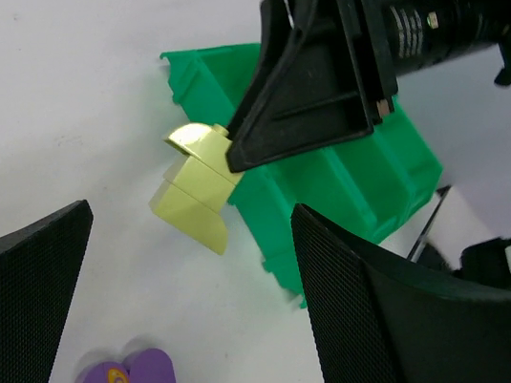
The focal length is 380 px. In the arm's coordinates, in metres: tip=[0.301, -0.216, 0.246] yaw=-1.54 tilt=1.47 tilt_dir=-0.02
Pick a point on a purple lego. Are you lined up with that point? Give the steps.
Purple lego: at (129, 375)
Where the gripper would land if it went straight down: (75, 312)
Gap right in the image ≈ 0.046 m
Gap up in the image ≈ -0.047 m
Image right, in the arm's axes = (cos(yaw), sin(yaw)) = (cos(-1.54), sin(-1.54)) = (0.031, -1.000)
Image up, in the arm's axes = (-sin(yaw), cos(yaw)) = (1.000, 0.031)
Move = gap right × image right + gap up × image up = 0.046 × (0.031, -1.000) + (-0.047) × (1.000, 0.031) = (-0.046, -0.047) m
Target = tip + move = (0.301, -0.216) + (-0.046, -0.047) = (0.255, -0.263) m
Distance to move = √((-0.046)² + (-0.047)²) = 0.066 m
Lined up (within 0.02 m)? 0.066 ≥ 0.02, so no
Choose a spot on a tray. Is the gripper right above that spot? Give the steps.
Tray: at (349, 182)
Where the gripper would land if it went straight down: (75, 312)
Gap right in the image ≈ 0.280 m
Gap up in the image ≈ 0.168 m
Image right, in the arm's axes = (cos(yaw), sin(yaw)) = (cos(-1.54), sin(-1.54)) = (0.031, -1.000)
Image up, in the arm's axes = (-sin(yaw), cos(yaw)) = (1.000, 0.031)
Move = gap right × image right + gap up × image up = 0.280 × (0.031, -1.000) + 0.168 × (1.000, 0.031) = (0.177, -0.275) m
Target = tip + move = (0.301, -0.216) + (0.177, -0.275) = (0.478, -0.491) m
Distance to move = √(0.177² + (-0.275)²) = 0.327 m
Lined up (within 0.02 m)? 0.327 ≥ 0.02, so no
